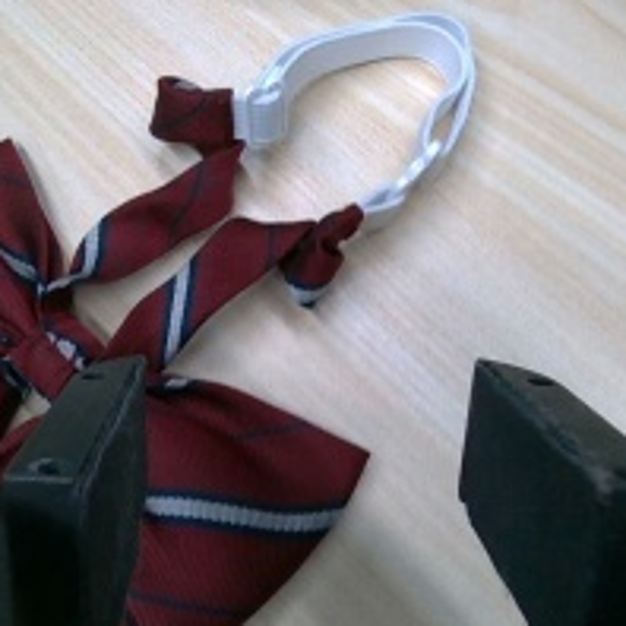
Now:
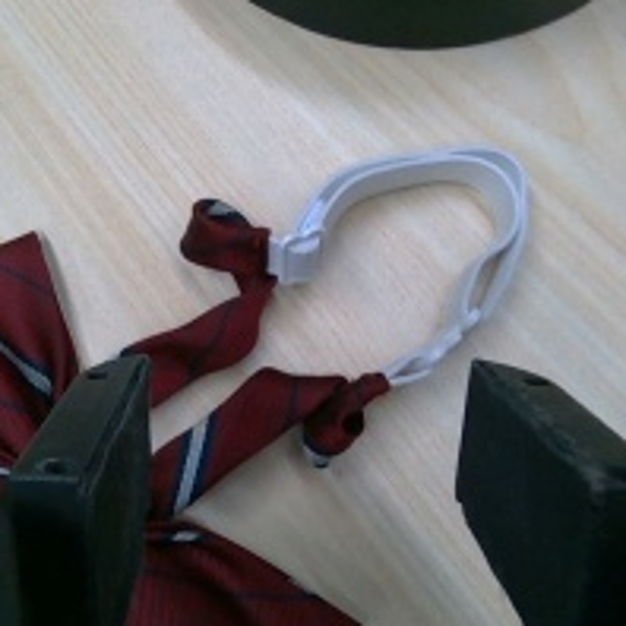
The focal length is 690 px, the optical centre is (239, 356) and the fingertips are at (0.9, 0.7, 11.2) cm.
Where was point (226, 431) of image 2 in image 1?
[206, 281]
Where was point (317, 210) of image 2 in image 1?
[274, 71]
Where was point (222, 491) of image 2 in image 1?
[209, 334]
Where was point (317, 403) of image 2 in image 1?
[293, 243]
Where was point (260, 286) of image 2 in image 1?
[228, 154]
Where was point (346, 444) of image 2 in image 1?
[328, 275]
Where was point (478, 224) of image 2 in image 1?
[429, 88]
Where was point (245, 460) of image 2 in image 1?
[227, 302]
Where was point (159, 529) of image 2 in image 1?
[152, 380]
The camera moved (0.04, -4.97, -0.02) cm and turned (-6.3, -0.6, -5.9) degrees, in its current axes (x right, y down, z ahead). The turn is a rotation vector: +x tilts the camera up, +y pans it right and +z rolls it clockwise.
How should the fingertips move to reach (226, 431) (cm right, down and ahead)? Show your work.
Match in image 1: (206, 281)
Lens distortion: small
With the camera's turn undone = (206, 281) rotated by (6.3, 0.6, 5.9) degrees = (225, 200)
Disparity in y = 200 - 431 = -231 px
Pixels from centre = 200 - 356 = -156 px
Depth = (focal length * move down - pixels from centre * move ahead) / disparity = (690 * (-4.97) - (-156) * (-0.02)) / (-231) = (-3429.3 - 3.12) / (-231) = -3432.42 / (-231) = 14.9 cm
Right of the camera = (x - centre x) * depth / focal length = (226 - 239) * 14.9 / 690 = -0.3 cm
Down from the camera = (y - centre y) * depth / focal length = (431 - 356) * 14.9 / 690 = 1.6 cm
Offset = (right, down, depth) - fingertips = (-0.3, 1.6, 14.9) - (0.9, 0.7, 11.2) = (-1.2, 0.9, 3.7) cm
Would the fingertips close on that exact spot? no
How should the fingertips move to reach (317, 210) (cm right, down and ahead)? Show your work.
Match in image 1: (274, 71)
Lens distortion: small
With the camera's turn undone = (274, 71) rotated by (6.3, 0.6, 5.9) degrees = (318, -17)
Disparity in y = -17 - 210 = -227 px
Pixels from centre = -17 - 356 = -373 px
Depth = (focal length * move down - pixels from centre * move ahead) / disparity = (690 * (-4.97) - (-373) * (-0.02)) / (-227) = (-3429.3 - 7.46) / (-227) = -3436.76 / (-227) = 15.1 cm
Right of the camera = (x - centre x) * depth / focal length = (317 - 239) * 15.1 / 690 = 1.7 cm
Down from the camera = (y - centre y) * depth / focal length = (210 - 356) * 15.1 / 690 = -3.2 cm
Offset = (right, down, depth) - fingertips = (1.7, -3.2, 15.1) - (0.9, 0.7, 11.2) = (0.8, -3.9, 3.9) cm
Would the fingertips close on that exact spot? no
